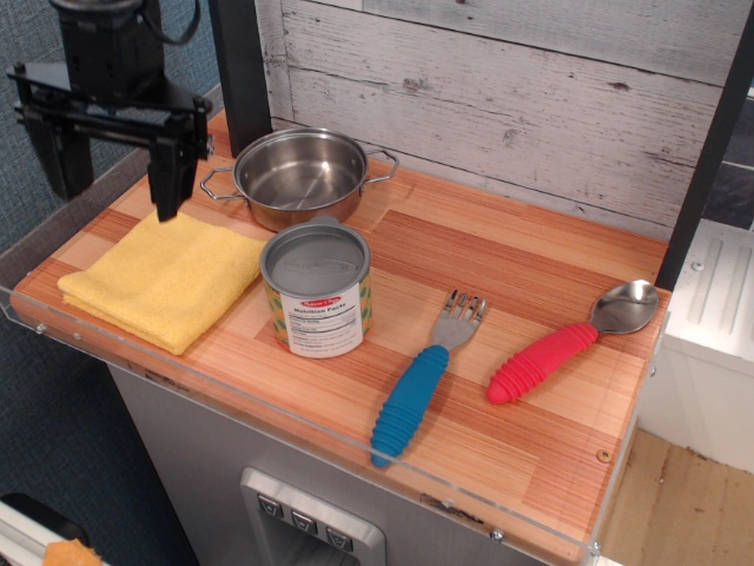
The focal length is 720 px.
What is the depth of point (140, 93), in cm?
34.4
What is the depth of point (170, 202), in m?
0.365
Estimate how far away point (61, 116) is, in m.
0.356
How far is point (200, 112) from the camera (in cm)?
33.9
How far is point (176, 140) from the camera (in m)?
0.343
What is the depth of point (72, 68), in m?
0.331
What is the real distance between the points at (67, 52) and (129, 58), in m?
0.027
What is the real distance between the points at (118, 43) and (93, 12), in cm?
1.8
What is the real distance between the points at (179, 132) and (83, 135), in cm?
5.4
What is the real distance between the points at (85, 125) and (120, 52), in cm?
5.2
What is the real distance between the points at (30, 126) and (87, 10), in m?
0.079
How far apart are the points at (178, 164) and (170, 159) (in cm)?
0.5
